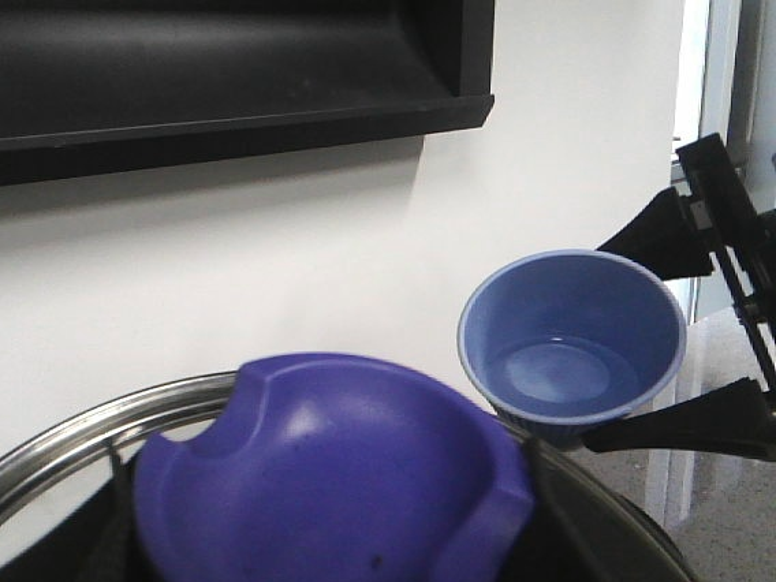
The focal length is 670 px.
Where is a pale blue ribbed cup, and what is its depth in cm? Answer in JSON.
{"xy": [571, 335], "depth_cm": 32.4}
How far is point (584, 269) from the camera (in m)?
0.302
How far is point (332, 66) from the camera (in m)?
0.441
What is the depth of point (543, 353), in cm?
32.3
